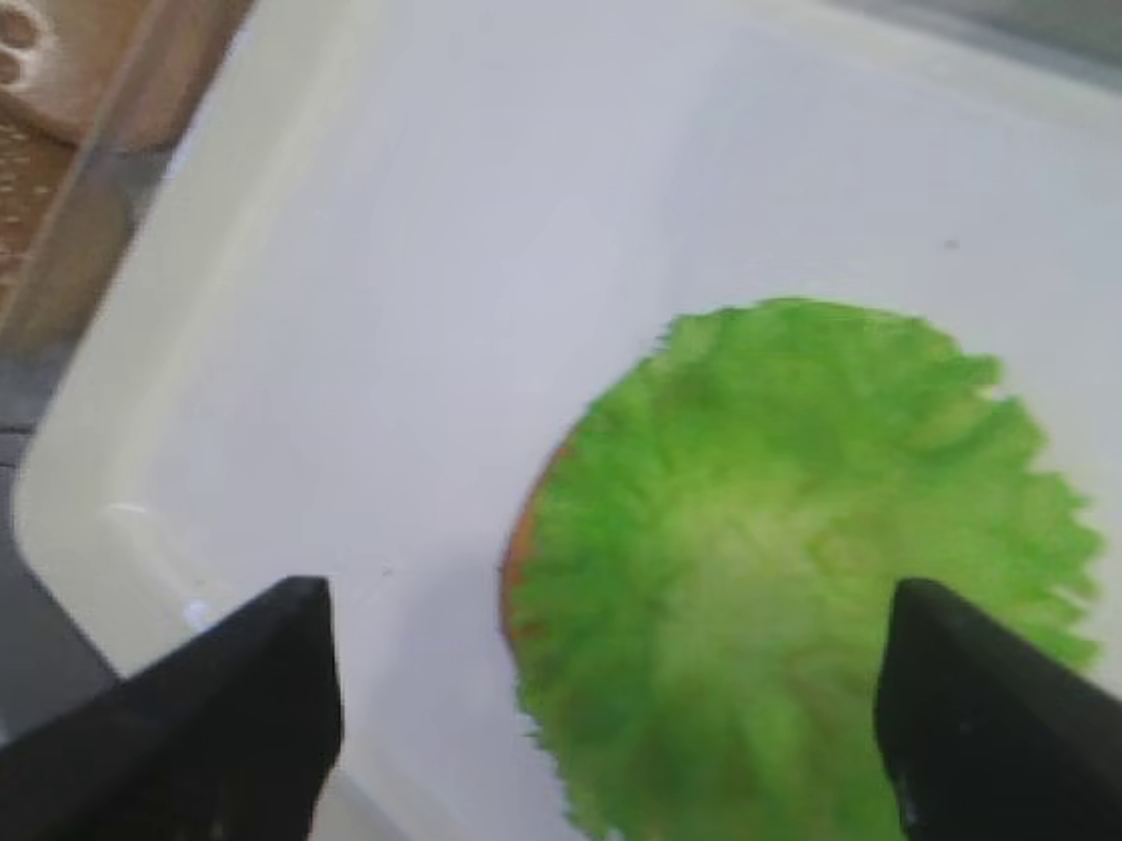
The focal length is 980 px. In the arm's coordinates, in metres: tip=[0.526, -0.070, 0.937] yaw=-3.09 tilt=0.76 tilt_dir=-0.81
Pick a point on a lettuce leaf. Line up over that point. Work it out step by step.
Lettuce leaf: pixel (800, 593)
Spot straight below the gripper: (815, 641)
Gap right in the image ~ -0.003 m
Gap up in the image ~ 0.009 m
Image right, in the arm's axes = (cos(yaw), sin(yaw)) = (cos(-3.09), sin(-3.09)) = (-0.999, -0.052)
Image up, in the arm's axes = (-sin(yaw), cos(yaw)) = (0.052, -0.999)
Move = gap right * image right + gap up * image up = -0.003 * (-0.999, -0.052) + 0.009 * (0.052, -0.999) = (0.003, -0.009) m
New position = tip + move = (0.526, -0.070) + (0.003, -0.009) = (0.529, -0.079) m
Length of the move = sqrt(0.003**2 + (-0.009)**2) = 0.009 m
Lined up to begin with (within 0.02 m)? 0.009 < 0.02, so yes
